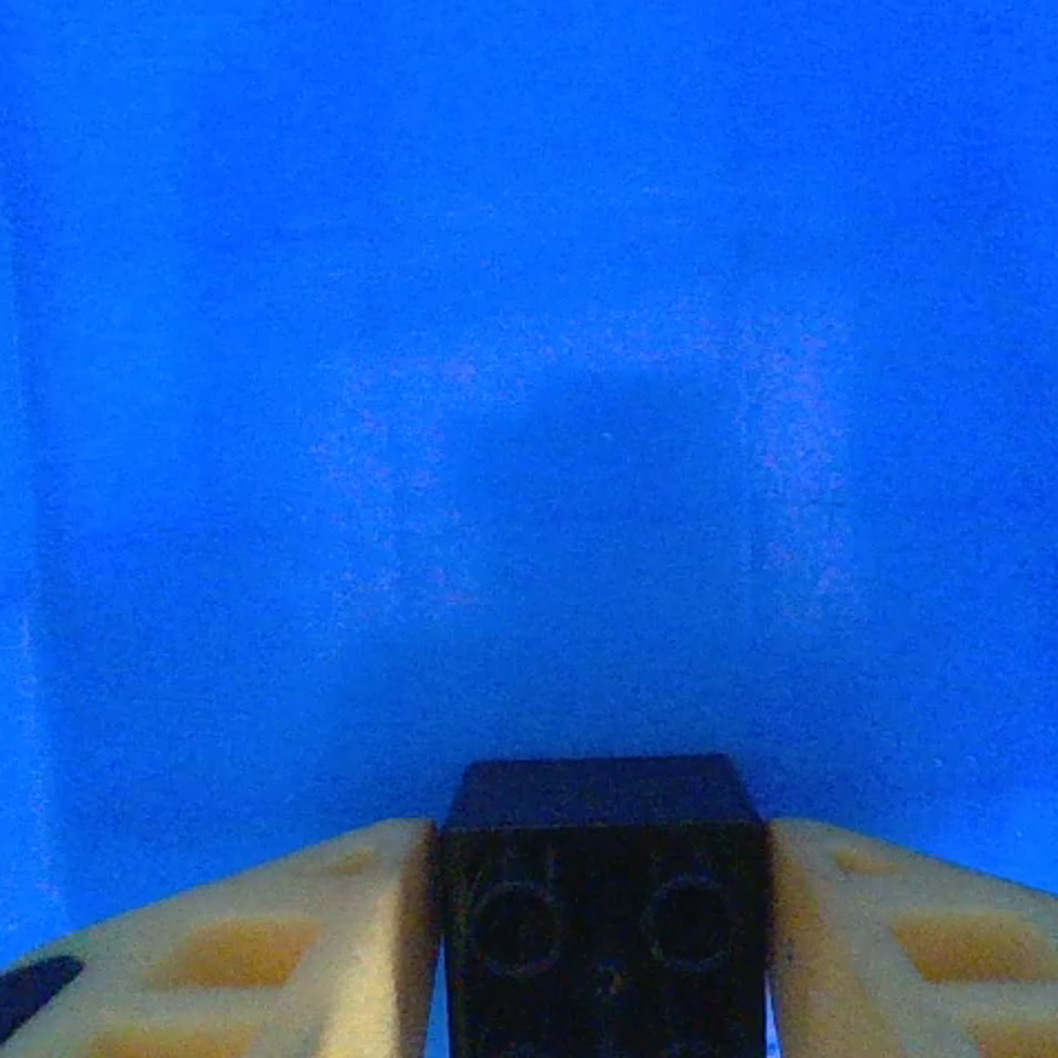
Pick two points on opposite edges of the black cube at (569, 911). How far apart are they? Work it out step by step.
Physical size ≈ 3.2 cm
Opposite edges: (438, 911), (772, 911)
Size in pixels = 772 - 438 = 334 px
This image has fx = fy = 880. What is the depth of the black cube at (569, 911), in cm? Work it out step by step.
Depth = focal length × physical size / size in pixels = 880 × 3.2 / 334 = 8.4 cm
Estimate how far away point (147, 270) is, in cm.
9.5
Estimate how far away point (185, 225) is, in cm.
9.4
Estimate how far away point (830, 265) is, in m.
0.097
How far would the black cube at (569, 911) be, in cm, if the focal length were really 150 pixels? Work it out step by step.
Depth = focal length × physical size / size in pixels = 150 × 3.2 / 334 = 1.4 cm
